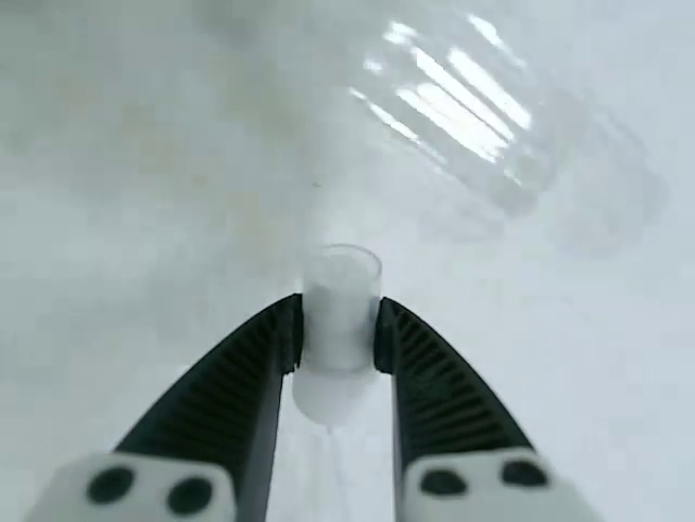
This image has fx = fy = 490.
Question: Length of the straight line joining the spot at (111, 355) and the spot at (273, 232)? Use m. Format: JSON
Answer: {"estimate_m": 0.064}

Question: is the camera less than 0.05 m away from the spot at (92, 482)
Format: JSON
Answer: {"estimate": false}

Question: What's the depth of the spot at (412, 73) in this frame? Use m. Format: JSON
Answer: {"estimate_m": 0.144}

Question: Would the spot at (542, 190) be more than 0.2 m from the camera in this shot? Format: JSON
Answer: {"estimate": false}

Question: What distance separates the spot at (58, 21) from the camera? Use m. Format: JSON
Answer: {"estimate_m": 0.124}

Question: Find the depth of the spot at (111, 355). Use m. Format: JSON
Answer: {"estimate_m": 0.155}

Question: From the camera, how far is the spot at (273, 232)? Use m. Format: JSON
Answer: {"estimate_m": 0.154}

